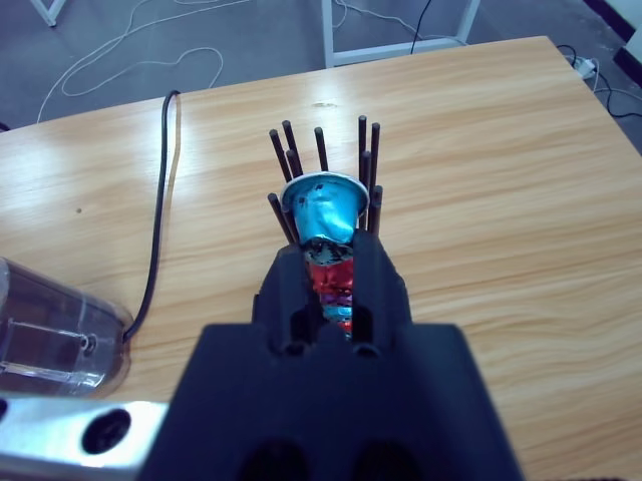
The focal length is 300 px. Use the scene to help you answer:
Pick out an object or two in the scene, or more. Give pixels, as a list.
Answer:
- blue capsule (324, 208)
- black cable (159, 200)

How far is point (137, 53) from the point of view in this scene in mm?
1805

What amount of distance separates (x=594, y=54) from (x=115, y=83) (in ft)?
8.883

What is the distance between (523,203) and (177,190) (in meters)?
0.413

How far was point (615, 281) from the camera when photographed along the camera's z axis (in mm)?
296

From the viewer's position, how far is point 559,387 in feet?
0.849

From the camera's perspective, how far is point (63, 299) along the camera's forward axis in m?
0.228

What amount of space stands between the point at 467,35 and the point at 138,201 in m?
1.994

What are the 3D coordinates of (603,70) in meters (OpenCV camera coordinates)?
(1.462, -0.984, 1.523)

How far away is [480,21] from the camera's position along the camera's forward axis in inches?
68.58

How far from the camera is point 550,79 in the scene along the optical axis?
0.418 metres

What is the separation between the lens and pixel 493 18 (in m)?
1.749

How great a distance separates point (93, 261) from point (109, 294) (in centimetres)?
5.1

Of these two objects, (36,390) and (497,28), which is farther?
(497,28)

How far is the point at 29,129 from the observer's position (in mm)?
439

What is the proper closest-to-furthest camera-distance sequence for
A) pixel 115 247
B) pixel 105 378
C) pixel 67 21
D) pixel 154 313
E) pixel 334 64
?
pixel 105 378, pixel 154 313, pixel 115 247, pixel 334 64, pixel 67 21

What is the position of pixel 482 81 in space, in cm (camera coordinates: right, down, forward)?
(21.8, -24.7, 42.2)

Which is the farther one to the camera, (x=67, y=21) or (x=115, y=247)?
(x=67, y=21)
